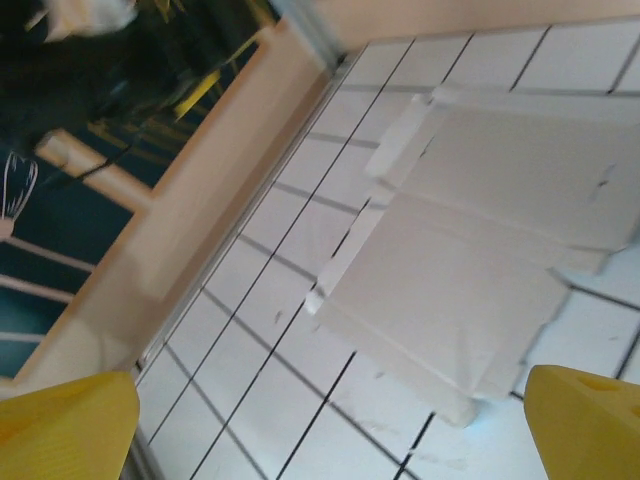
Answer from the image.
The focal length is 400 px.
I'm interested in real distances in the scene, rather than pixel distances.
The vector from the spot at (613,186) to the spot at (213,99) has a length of 0.563m.
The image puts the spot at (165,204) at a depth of 0.651m.
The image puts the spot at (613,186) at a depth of 0.340m.
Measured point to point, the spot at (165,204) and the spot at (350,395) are 0.443m apart.
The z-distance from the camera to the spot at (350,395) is 0.388m.
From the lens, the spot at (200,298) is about 0.607m away.
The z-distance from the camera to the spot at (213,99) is 0.649m.
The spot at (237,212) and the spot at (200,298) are 0.157m apart.
